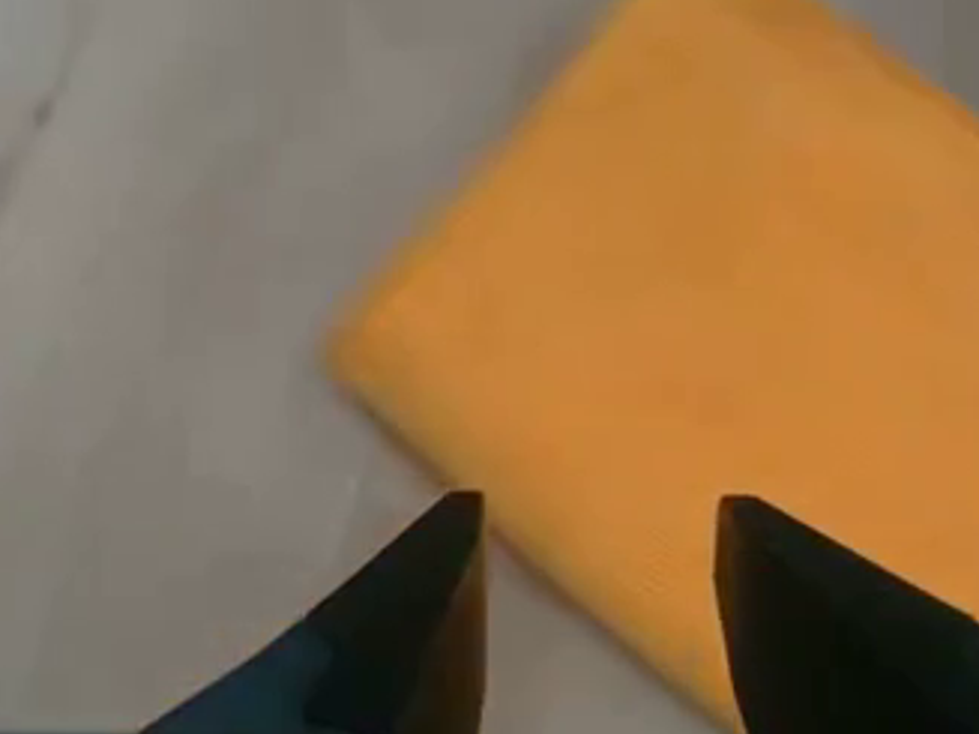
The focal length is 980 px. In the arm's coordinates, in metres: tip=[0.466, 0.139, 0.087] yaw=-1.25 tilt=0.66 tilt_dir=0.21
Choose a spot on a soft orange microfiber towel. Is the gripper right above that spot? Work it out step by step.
Soft orange microfiber towel: pixel (764, 289)
Spot straight below the gripper: (500, 617)
Offset right in the image ≈ 0.060 m
Offset up in the image ≈ 0.072 m
Image right, in the arm's axes = (cos(yaw), sin(yaw)) = (cos(-1.25), sin(-1.25)) = (0.315, -0.949)
Image up, in the arm's axes = (-sin(yaw), cos(yaw)) = (0.949, 0.315)
Move = offset right · image right + offset up · image up = 0.060 · (0.315, -0.949) + 0.072 · (0.949, 0.315) = (0.087, -0.034) m
Goal = tip + move = (0.466, 0.139) + (0.087, -0.034) = (0.553, 0.105) m
Distance to move = √(0.087² + (-0.034)²) = 0.093 m
Lined up (within 0.02 m)? 0.093 ≥ 0.02, so no
